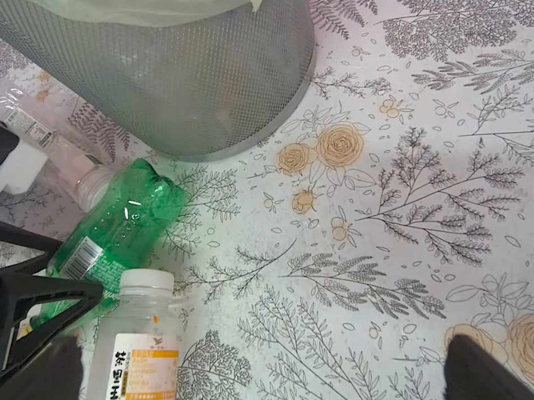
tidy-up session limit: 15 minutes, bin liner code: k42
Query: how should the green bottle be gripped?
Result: gently, so the thin plastic doesn't crush
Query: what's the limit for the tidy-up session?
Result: the tidy-up session limit is 15 minutes.
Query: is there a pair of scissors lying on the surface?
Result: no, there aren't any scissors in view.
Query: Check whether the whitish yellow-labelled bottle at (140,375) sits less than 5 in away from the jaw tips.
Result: no
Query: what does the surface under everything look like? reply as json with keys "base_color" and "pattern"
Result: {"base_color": "white", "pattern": "flowers and leafy sprigs"}
